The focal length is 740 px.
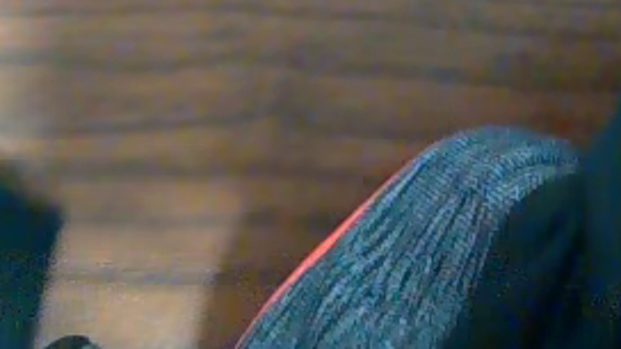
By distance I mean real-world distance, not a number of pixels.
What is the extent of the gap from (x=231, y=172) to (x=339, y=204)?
22 millimetres

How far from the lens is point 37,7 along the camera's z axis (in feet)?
0.485

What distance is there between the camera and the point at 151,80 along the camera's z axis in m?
0.149

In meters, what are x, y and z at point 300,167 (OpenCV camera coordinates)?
(-0.002, -0.002, 0.152)

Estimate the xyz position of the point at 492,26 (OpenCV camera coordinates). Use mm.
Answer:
(39, -32, 155)

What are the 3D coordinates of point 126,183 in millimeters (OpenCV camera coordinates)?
(-36, 1, 149)

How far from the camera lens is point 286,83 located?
15.1cm

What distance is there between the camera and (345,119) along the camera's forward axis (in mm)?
152

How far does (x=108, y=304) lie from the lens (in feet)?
0.488

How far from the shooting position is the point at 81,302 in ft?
0.487

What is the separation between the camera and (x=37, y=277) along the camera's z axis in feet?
0.477

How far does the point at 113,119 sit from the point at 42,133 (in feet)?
0.044

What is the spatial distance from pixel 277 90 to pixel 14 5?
0.054m

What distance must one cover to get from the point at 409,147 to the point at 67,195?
0.068 m

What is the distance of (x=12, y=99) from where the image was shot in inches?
5.81

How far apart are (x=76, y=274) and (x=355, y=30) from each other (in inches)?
2.87

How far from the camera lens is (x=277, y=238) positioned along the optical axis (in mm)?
151
